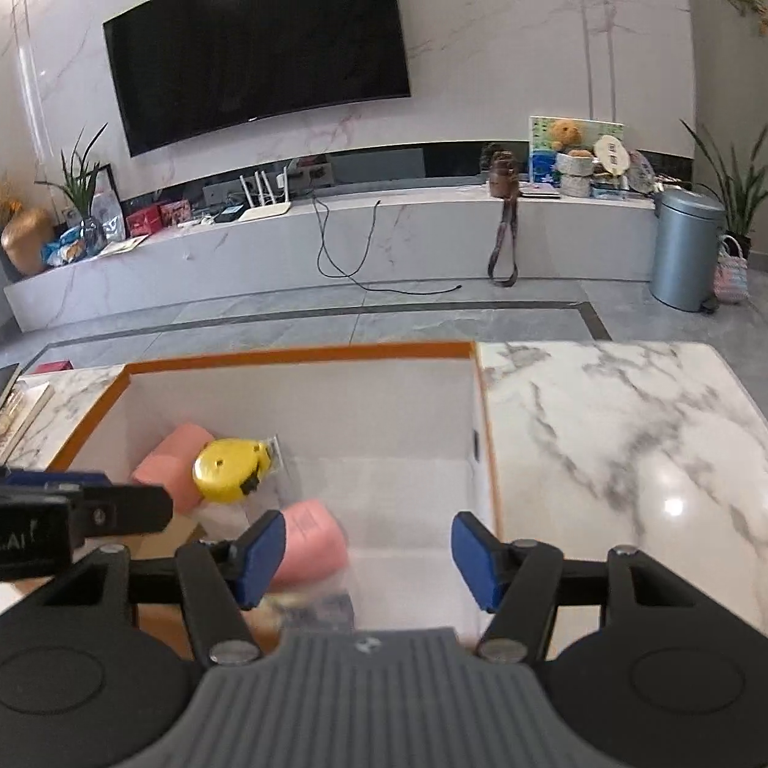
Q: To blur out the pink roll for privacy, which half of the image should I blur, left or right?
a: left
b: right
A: a
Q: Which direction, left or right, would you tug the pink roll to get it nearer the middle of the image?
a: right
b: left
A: a
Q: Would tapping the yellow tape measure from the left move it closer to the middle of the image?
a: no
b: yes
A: b
